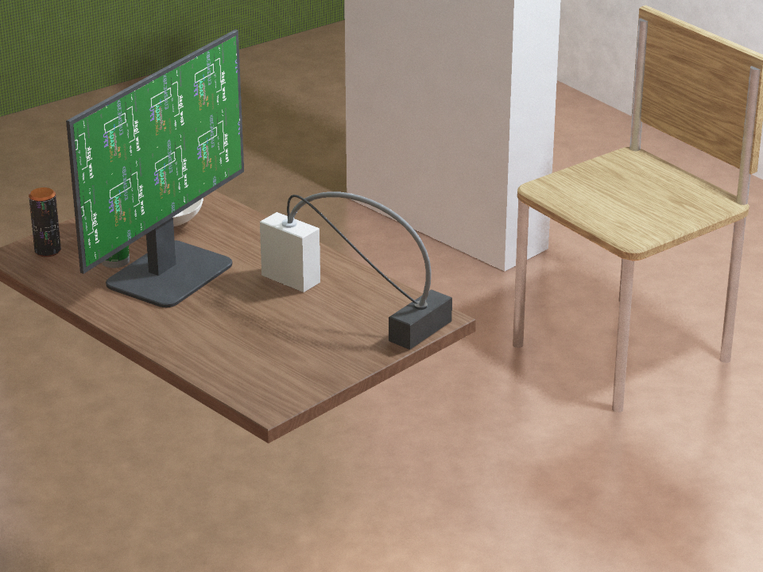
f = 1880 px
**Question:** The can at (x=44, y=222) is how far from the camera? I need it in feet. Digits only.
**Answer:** 12.3

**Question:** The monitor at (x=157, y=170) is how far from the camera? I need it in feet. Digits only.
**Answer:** 11.8

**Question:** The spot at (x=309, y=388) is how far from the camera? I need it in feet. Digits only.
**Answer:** 11.0

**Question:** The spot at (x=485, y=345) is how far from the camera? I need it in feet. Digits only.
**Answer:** 16.2

